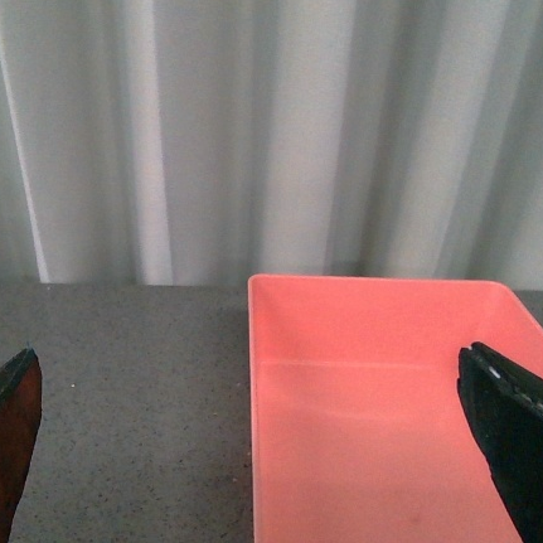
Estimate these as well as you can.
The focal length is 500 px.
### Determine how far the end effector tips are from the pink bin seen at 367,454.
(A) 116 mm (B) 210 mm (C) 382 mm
(C) 382 mm

